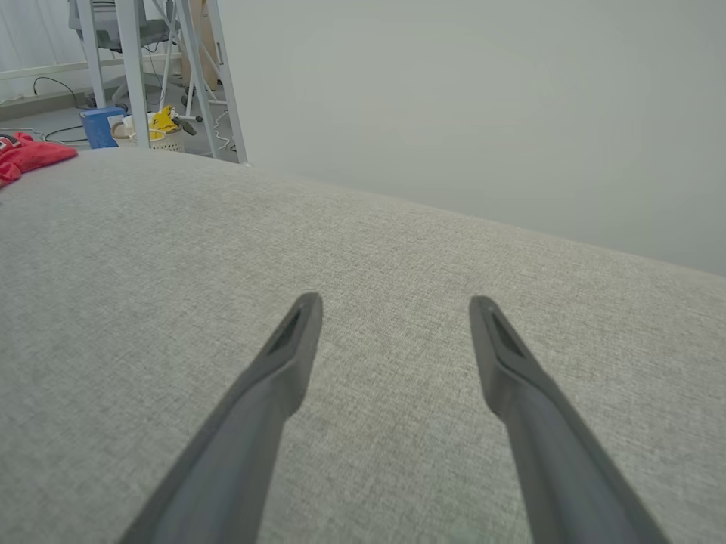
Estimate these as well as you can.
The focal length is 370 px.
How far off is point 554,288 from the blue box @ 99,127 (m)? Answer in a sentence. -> That's roughly 1.807 m.
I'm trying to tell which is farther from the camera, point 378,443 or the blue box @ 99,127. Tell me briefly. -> The blue box @ 99,127, by depth.
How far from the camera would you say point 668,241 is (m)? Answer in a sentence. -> It's roughly 0.409 m from the lens.
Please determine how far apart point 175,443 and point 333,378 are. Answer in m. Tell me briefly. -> Close to 0.058 m.
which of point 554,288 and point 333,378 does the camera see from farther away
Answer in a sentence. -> My answer is point 554,288.
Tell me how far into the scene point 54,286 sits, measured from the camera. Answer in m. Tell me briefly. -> Around 0.206 m.
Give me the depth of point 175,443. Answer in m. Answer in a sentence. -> I'd estimate 0.129 m.
